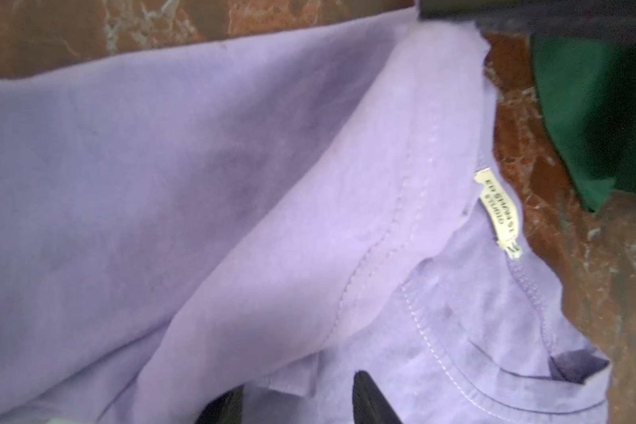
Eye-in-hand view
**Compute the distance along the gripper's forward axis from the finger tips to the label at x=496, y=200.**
The label at x=496, y=200: 0.071 metres.

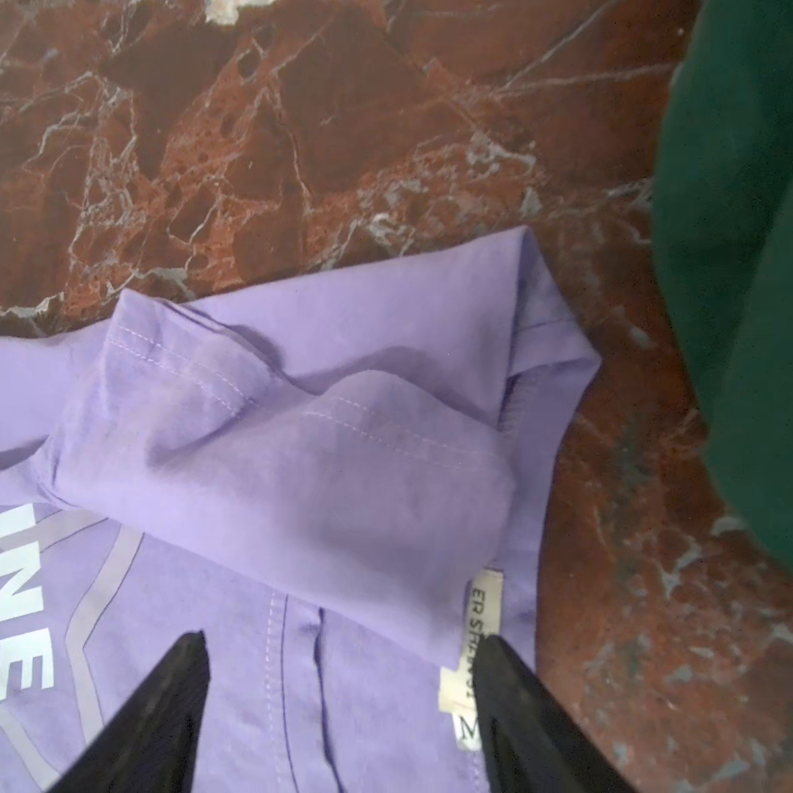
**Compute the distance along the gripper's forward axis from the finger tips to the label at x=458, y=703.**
The label at x=458, y=703: 0.022 metres.

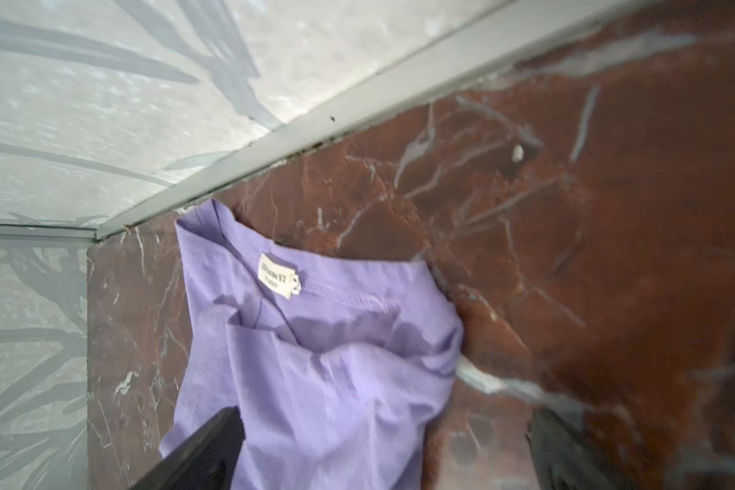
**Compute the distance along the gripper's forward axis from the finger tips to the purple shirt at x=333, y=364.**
The purple shirt at x=333, y=364: 0.041 metres.

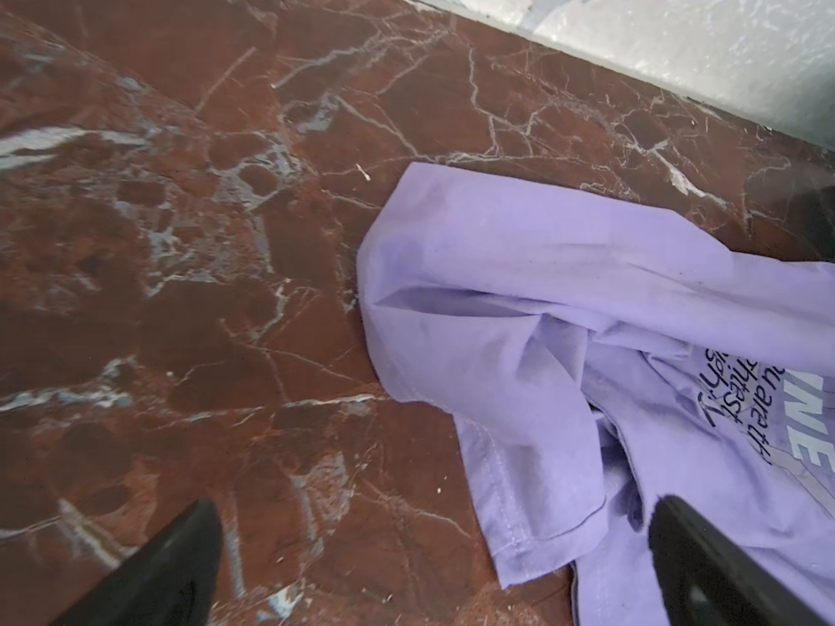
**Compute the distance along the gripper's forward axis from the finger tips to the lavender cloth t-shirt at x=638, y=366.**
The lavender cloth t-shirt at x=638, y=366: 0.171 metres.

